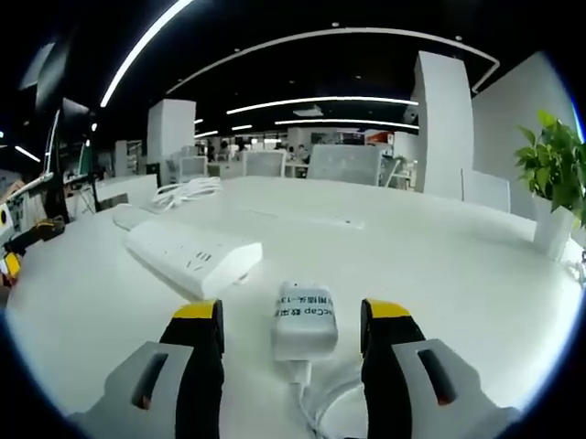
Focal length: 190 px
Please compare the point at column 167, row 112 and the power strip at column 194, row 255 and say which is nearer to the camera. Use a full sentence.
Weighing the point at column 167, row 112 against the power strip at column 194, row 255 for camera distance, the nearer is the power strip at column 194, row 255.
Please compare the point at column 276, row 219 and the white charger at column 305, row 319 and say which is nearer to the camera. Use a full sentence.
Weighing the point at column 276, row 219 against the white charger at column 305, row 319 for camera distance, the nearer is the white charger at column 305, row 319.
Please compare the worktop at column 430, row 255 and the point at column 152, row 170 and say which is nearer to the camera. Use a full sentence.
Weighing the worktop at column 430, row 255 against the point at column 152, row 170 for camera distance, the nearer is the worktop at column 430, row 255.
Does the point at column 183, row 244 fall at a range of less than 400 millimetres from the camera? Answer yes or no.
yes
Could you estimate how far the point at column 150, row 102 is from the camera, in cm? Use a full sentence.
From the lens, the point at column 150, row 102 is about 355.8 centimetres away.
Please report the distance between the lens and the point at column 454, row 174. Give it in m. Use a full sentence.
The camera sees the point at column 454, row 174 at a depth of 2.154 metres.
